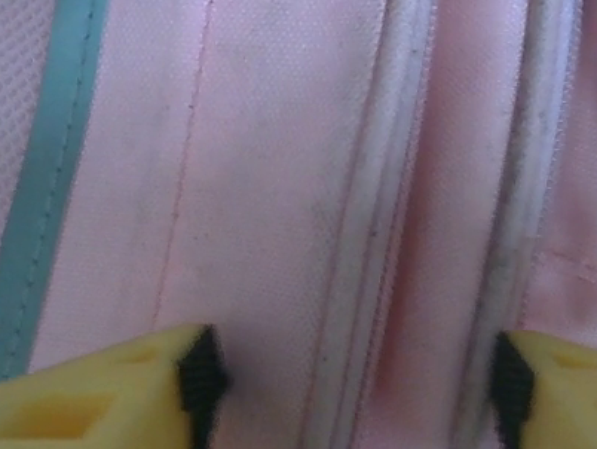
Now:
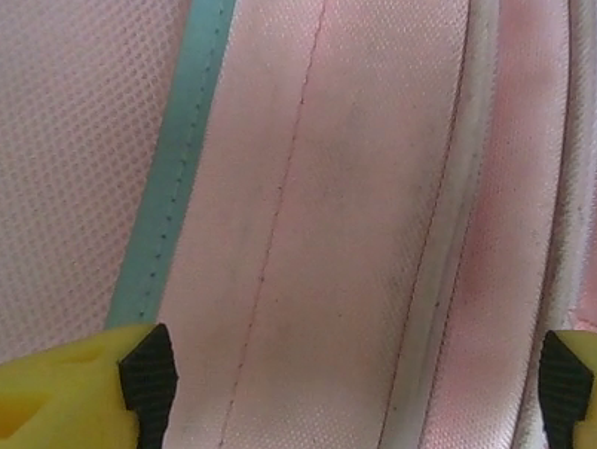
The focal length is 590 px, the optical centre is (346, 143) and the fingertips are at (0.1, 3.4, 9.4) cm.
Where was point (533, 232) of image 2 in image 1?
[488, 145]
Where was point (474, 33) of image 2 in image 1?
out of view
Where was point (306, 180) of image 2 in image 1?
[222, 93]
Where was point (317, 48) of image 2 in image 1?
out of view
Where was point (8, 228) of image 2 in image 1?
out of view
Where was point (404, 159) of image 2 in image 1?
[331, 61]
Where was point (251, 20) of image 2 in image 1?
out of view
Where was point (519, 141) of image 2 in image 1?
[471, 37]
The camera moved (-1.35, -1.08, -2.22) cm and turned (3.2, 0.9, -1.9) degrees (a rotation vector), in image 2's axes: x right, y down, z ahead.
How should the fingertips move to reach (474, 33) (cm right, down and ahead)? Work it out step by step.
Same point in image 1: out of view, so can't triangulate
Depth ≈ 11.6 cm
Right of the camera = (x - centre x) * depth / focal length = (474 - 346) * 11.6 / 590 = 2.5 cm
Down from the camera = (y - centre y) * depth / focal length = (33 - 143) * 11.6 / 590 = -2.2 cm
From the fingertips = (right, down, depth) - fingertips = (2.5, -2.2, 11.6) - (0.1, 3.4, 9.4) = (2.4, -5.6, 2.2) cm
Between the fingers? no
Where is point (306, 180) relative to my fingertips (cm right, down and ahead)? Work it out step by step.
Same point in image 1: (222, 93)
Lens distortion: small
Without the rotation = (222, 93) rotated by (-3.2, -0.9, 1.9) degrees = (214, 122)
Parallax in x = 214 - 306 = -92 px
Pixels from centre = 214 - 346 = -132 px
Depth = (focal length * move right - pixels from centre * move ahead) / parallax = (590 * (-1.35) - (-132) * (-2.22)) / (-92) = (-796.5 - 293.04) / (-92) = -1089.54 / (-92) = 11.8 cm
Right of the camera = (x - centre x) * depth / focal length = (306 - 346) * 11.8 / 590 = -0.8 cm
Down from the camera = (y - centre y) * depth / focal length = (180 - 143) * 11.8 / 590 = 0.7 cm
From the fingertips = (right, down, depth) - fingertips = (-0.8, 0.7, 11.8) - (0.1, 3.4, 9.4) = (-0.9, -2.7, 2.4) cm
Between the fingers? no
